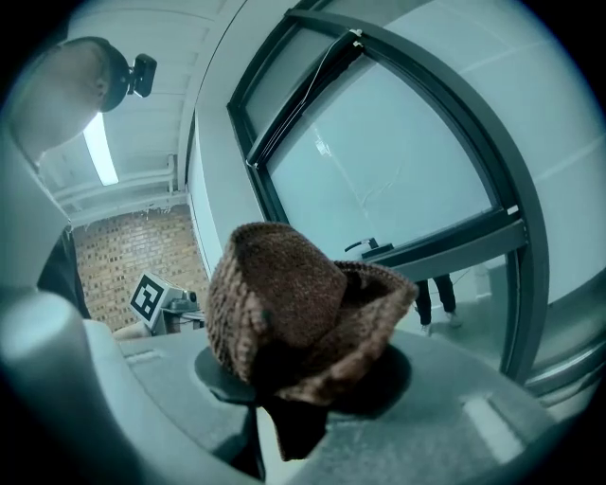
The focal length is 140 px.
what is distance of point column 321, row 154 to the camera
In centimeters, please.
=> 56.9
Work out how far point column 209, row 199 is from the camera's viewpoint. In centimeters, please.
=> 65.4
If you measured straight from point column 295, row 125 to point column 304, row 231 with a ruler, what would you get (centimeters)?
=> 56.1
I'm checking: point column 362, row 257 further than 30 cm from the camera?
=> Yes
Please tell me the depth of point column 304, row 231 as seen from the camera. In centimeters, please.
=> 73.9
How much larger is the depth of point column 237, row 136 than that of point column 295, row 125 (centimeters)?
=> 24.9
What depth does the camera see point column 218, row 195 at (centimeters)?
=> 68.7
